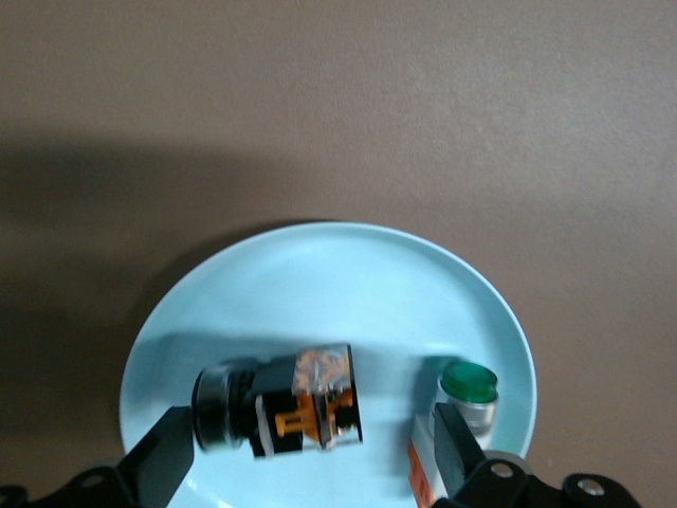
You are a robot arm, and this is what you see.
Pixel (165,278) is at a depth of 18 centimeters.
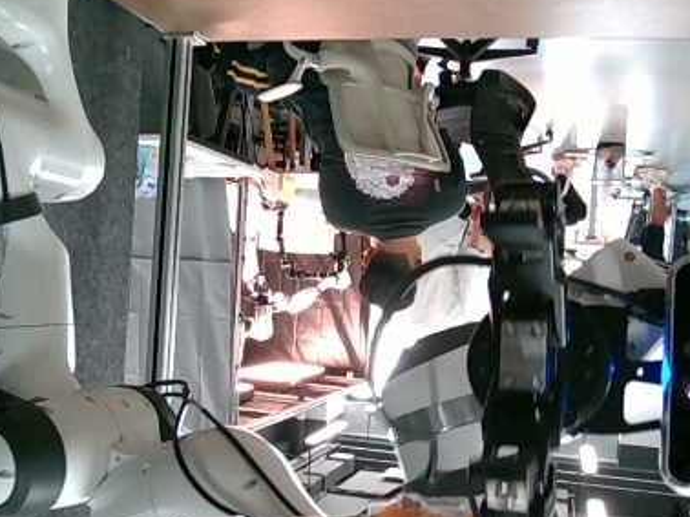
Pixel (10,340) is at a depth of 61 centimeters.
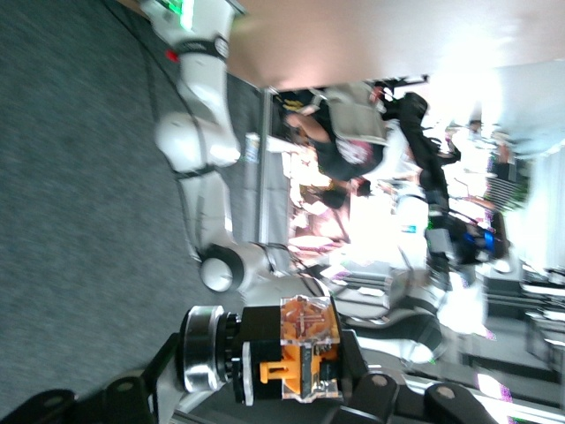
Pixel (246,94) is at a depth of 156 centimeters.
